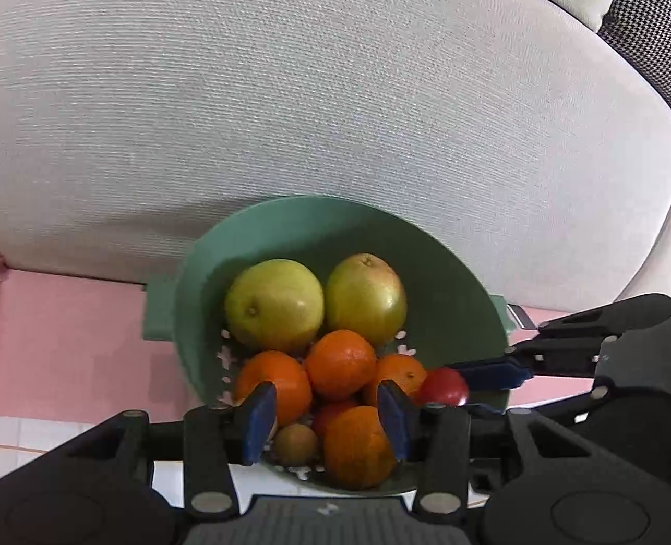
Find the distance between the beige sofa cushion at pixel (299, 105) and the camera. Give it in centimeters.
About 22.3 centimeters from the camera.
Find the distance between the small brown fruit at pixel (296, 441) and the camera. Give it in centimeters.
About 18.6 centimeters from the camera.
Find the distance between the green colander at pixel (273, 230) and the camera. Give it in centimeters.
About 25.2 centimeters from the camera.
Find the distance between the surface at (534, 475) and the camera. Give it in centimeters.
About 6.0 centimeters from the camera.
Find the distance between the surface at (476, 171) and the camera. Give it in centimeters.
About 27.5 centimeters from the camera.
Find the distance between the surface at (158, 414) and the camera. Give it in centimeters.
About 20.8 centimeters from the camera.
